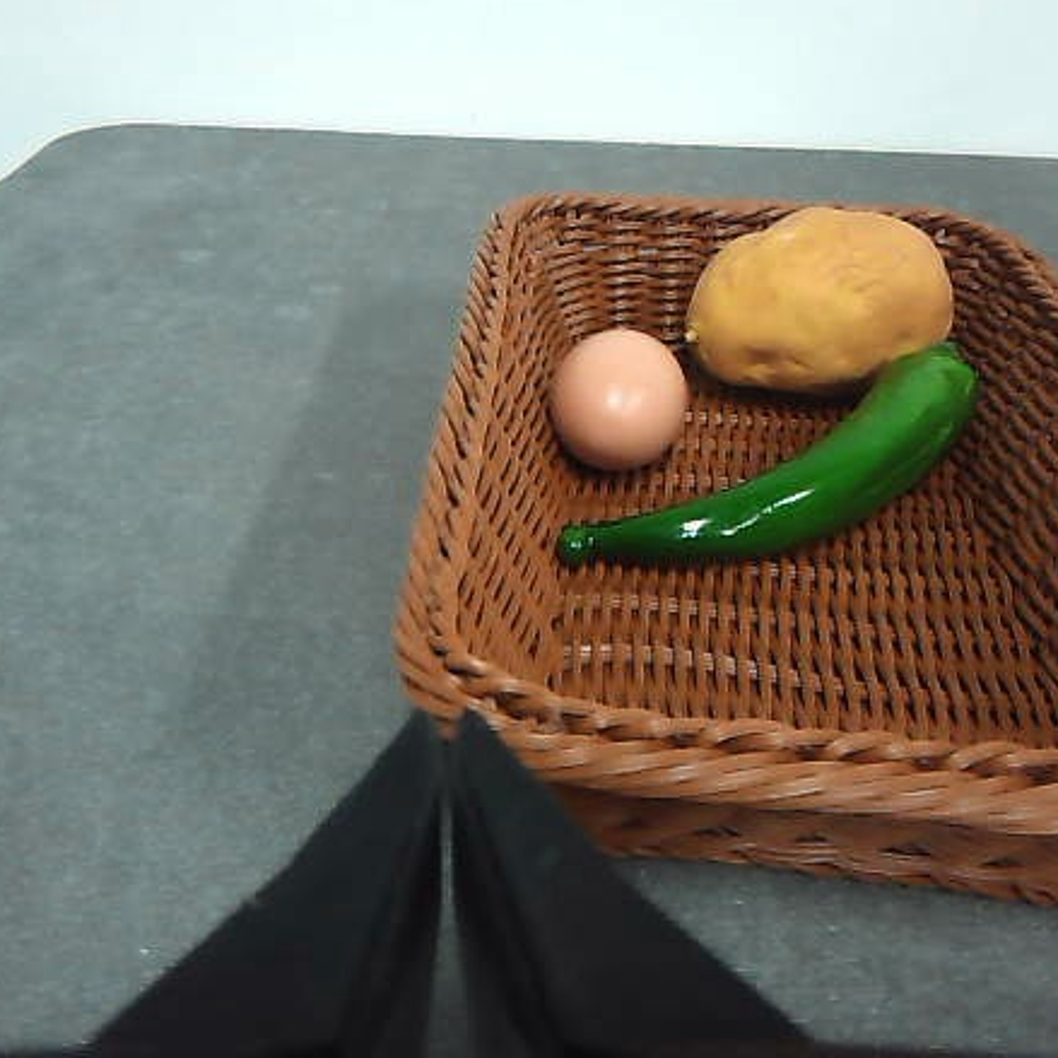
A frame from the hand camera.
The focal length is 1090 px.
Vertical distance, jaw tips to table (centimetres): 11.4
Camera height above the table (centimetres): 20.7
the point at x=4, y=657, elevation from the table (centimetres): 0.0
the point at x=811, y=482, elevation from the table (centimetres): 3.6
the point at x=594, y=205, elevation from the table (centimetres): 6.2
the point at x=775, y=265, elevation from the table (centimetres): 6.5
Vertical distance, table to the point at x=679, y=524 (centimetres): 3.1
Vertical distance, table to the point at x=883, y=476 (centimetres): 3.2
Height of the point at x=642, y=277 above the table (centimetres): 3.6
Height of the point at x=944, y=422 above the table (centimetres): 3.8
